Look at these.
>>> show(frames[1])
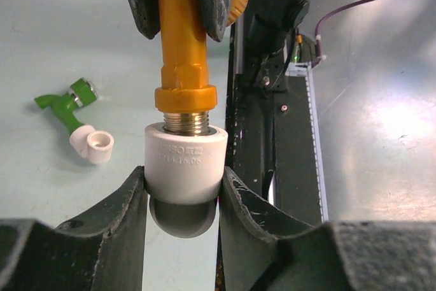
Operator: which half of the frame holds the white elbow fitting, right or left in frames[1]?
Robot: left
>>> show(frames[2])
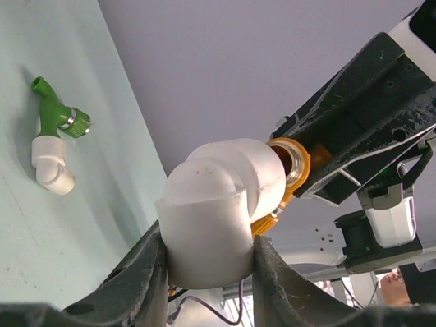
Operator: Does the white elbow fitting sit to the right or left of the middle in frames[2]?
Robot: left
